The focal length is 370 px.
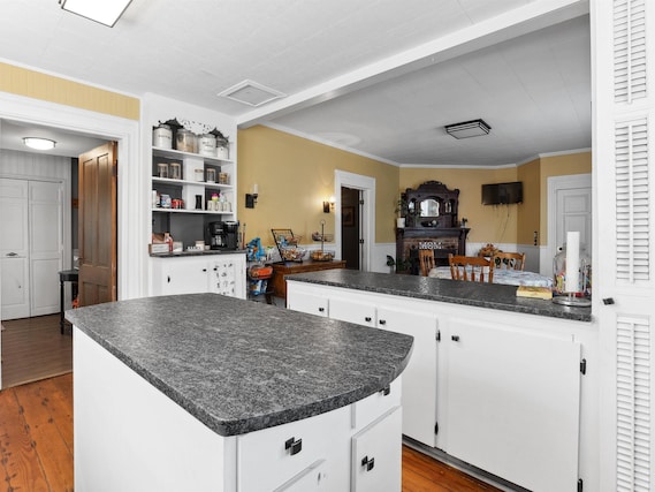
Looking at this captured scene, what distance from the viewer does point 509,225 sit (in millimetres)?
7643

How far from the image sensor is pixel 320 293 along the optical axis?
262 cm

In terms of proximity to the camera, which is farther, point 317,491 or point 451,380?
point 451,380

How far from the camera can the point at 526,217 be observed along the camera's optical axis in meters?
7.25

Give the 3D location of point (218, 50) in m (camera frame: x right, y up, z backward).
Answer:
(-0.85, 1.52, -2.84)

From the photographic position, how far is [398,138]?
18.9ft

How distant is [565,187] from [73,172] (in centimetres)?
814

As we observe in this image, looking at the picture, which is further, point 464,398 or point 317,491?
point 464,398

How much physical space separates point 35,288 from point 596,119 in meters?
6.82

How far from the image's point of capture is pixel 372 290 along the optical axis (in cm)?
230

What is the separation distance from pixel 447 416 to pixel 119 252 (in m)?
3.31

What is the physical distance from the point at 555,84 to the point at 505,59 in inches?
36.0

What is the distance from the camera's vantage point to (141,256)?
364cm

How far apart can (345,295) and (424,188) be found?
18.7 ft

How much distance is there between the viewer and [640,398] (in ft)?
4.77

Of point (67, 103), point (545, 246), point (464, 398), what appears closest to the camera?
point (464, 398)

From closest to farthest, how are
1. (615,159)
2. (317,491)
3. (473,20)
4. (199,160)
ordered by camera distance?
(317,491)
(615,159)
(473,20)
(199,160)

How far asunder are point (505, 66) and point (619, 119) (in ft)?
7.31

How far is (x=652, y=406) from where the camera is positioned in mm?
1434

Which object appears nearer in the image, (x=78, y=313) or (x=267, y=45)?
(x=78, y=313)

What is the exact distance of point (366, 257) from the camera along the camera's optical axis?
704 cm

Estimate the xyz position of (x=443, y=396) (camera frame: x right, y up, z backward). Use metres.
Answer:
(0.62, -0.81, -2.02)

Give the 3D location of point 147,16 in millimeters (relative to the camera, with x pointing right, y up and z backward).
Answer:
(-1181, 1503, -2380)
